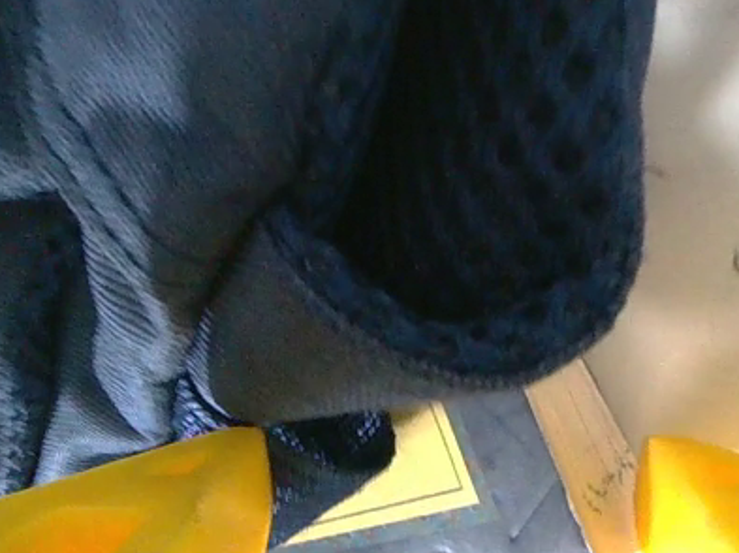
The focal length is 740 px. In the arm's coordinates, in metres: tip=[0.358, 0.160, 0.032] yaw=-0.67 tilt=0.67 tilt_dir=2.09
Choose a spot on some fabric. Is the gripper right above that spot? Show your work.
Fabric: pixel (288, 4)
Where the gripper would land: (503, 432)
Error right in the picture ≈ 0.000 m
Error up in the picture ≈ 0.056 m
Picture right, in the arm's axes = (cos(yaw), sin(yaw)) = (cos(-0.67), sin(-0.67)) = (0.784, -0.621)
Picture up, in the arm's axes = (-sin(yaw), cos(yaw)) = (0.621, 0.784)
Move = error right * picture right + error up * picture up = 0.000 * (0.784, -0.621) + 0.056 * (0.621, 0.784) = (0.035, 0.044) m
Goal = tip + move = (0.358, 0.160) + (0.035, 0.044) = (0.393, 0.204) m
Distance to move = sqrt(0.035^2 + 0.044^2) = 0.056 m
Lined up (within 0.02 m)? 0.056 >= 0.02, so no
